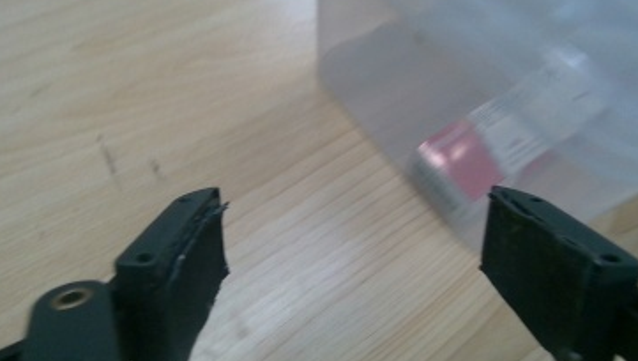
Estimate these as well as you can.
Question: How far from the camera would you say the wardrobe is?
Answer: Not visible

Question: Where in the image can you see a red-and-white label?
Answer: (460, 158)

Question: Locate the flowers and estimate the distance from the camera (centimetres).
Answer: Not in frame

